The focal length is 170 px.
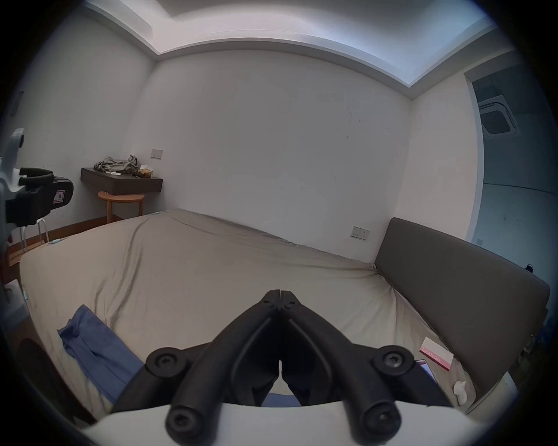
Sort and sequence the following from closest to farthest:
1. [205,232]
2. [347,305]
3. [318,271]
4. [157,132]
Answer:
[347,305] → [318,271] → [205,232] → [157,132]

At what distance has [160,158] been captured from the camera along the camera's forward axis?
1374 mm

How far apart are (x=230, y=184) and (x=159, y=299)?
3.758 feet

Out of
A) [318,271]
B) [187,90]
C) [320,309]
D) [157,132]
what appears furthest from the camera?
[157,132]

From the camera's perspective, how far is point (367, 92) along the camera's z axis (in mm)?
1128

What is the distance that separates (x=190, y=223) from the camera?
1174mm

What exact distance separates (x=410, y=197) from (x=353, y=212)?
1.828 ft

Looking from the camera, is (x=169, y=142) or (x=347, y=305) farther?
(x=169, y=142)

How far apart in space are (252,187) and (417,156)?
154.9 centimetres

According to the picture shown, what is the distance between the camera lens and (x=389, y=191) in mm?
1303

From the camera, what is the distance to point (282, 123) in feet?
4.147

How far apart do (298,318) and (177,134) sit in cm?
188.5

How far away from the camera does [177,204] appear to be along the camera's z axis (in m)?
1.456

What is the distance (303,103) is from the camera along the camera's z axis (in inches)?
47.76

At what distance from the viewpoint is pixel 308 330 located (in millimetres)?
67

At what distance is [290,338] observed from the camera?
0.076 meters

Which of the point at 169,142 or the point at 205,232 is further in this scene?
the point at 169,142

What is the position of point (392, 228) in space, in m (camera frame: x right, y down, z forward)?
(1.023, 0.047, 1.266)

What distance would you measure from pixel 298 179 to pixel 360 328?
1.155 meters

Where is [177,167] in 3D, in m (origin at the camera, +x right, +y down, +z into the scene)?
(-1.004, -0.554, 1.386)

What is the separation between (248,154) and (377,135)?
1208mm

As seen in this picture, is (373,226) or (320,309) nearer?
(320,309)

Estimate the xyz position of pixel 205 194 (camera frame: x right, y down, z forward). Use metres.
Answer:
(-0.680, -0.269, 1.420)
